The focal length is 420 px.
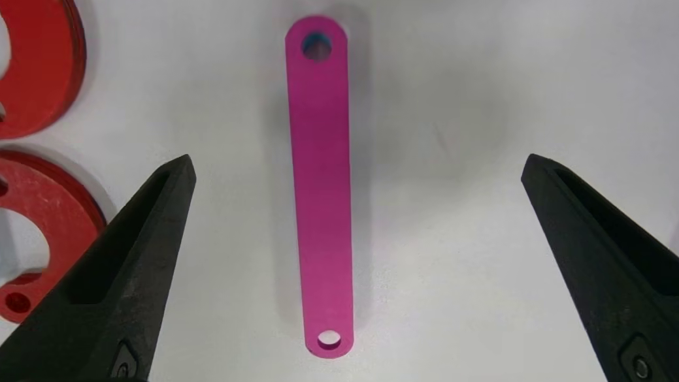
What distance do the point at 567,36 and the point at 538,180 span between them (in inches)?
2.53

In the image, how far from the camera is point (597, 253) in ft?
0.292

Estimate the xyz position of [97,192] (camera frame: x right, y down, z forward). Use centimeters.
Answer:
(-9.2, 0.1, 15.8)

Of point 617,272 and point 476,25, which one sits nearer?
point 617,272

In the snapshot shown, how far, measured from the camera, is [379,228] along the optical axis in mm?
168

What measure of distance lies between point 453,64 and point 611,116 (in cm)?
6.3

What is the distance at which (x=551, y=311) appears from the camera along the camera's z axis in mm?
184

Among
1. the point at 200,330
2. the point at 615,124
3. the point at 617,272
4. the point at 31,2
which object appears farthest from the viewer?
the point at 200,330

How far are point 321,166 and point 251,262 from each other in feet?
0.174

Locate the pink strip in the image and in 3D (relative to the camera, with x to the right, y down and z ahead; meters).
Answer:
[321, 184], at (-0.007, -0.002, 0.150)

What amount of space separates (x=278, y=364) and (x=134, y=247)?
12.1 centimetres

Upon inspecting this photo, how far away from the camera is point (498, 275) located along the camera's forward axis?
177 mm

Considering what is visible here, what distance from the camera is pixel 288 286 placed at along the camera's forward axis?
0.175 m

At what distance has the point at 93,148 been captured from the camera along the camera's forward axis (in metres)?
0.153

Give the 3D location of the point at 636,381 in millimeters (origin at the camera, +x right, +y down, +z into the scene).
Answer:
(56, 36, 80)

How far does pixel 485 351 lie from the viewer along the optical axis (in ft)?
0.622

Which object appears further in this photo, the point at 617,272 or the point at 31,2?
the point at 31,2

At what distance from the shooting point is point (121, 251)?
87 mm
